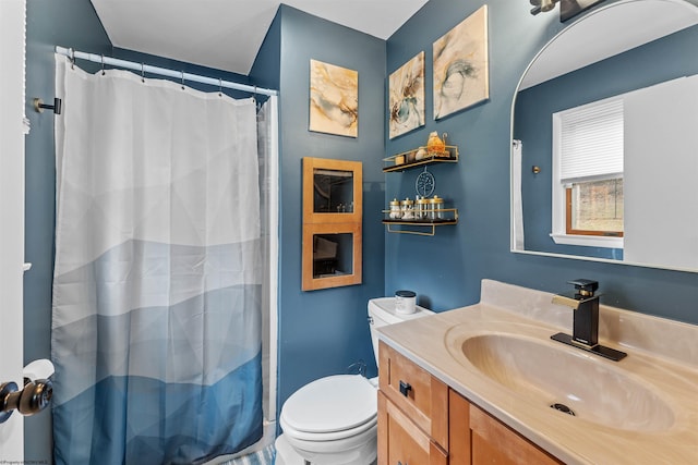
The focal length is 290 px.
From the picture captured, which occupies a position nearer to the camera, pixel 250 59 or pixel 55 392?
pixel 55 392

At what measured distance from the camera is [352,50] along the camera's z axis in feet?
5.94

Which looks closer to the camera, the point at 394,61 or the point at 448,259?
the point at 448,259

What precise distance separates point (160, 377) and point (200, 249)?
659 mm

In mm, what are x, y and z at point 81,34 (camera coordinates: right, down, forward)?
(-1353, -1003, 1479)

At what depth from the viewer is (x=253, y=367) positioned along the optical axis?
1.65 m

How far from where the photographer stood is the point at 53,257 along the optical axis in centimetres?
128

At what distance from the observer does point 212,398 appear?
61.8 inches

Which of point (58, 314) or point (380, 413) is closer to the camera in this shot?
point (380, 413)

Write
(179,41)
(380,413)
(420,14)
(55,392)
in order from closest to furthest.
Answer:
1. (380,413)
2. (55,392)
3. (420,14)
4. (179,41)

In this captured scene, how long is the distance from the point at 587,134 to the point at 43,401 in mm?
1488

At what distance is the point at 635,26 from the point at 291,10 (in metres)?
1.54

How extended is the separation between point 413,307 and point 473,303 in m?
0.30

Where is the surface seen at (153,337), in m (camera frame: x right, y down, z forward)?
(-0.97, 0.52, 1.45)

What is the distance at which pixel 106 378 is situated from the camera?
1.37 metres

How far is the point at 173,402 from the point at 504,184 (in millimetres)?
1875

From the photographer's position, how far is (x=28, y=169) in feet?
3.44

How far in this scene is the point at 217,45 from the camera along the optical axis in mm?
2045

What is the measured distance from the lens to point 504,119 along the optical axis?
1.18 metres

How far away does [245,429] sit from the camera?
63.4 inches

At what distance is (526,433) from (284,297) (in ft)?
4.26

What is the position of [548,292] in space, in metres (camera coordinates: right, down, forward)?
(0.70, 0.21, 1.03)

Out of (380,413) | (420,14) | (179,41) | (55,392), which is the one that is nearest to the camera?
(380,413)
